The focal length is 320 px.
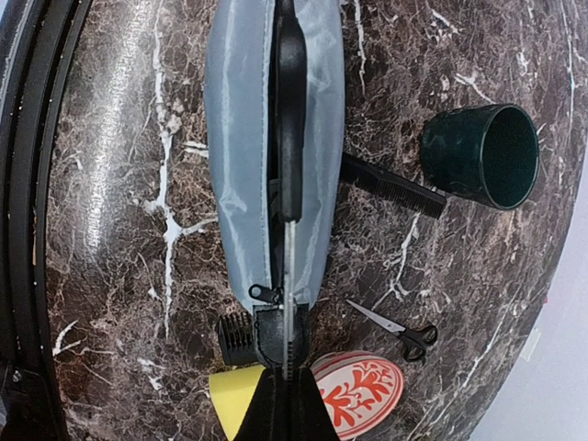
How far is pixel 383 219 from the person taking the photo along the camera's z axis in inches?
11.16

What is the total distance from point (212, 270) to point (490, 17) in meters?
0.412

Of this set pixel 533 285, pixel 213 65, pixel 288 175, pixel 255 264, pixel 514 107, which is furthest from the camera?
pixel 533 285

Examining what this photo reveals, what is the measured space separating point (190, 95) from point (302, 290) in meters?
0.164

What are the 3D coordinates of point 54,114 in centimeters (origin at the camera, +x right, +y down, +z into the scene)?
(-18.2, -8.4, 19.3)

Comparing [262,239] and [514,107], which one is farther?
[514,107]

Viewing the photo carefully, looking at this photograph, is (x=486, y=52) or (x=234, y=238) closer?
(x=234, y=238)

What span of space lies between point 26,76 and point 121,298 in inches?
8.12

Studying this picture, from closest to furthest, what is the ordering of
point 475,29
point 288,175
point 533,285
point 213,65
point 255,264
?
point 288,175
point 213,65
point 255,264
point 475,29
point 533,285

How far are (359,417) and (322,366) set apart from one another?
10.1cm

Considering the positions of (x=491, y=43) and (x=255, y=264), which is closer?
(x=255, y=264)

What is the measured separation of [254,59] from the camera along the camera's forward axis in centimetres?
14.2

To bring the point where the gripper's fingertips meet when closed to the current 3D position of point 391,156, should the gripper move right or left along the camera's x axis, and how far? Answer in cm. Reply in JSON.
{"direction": "right", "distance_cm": 9.6}

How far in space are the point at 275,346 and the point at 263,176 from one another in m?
0.090

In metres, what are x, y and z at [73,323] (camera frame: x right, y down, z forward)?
(-0.194, 0.094, 0.234)

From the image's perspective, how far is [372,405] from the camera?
28.9 centimetres

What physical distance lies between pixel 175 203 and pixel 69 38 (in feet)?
0.547

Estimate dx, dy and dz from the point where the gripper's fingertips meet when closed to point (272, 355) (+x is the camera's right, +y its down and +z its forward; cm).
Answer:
(-0.7, 2.0, 6.5)

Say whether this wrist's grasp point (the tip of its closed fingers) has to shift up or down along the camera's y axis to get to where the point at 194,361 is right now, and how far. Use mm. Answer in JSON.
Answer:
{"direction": "down", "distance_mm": 81}

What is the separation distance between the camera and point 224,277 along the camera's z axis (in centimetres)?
25.9

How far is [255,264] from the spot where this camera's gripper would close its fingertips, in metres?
0.080

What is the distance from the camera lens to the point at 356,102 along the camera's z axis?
0.251 metres

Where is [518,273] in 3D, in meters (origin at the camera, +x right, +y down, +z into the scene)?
(0.338, 0.075, 0.366)

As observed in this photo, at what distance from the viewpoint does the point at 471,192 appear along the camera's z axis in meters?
0.225

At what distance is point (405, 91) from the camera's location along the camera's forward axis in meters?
0.259

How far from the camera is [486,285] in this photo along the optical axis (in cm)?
34.9

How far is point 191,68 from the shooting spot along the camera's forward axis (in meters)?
0.213
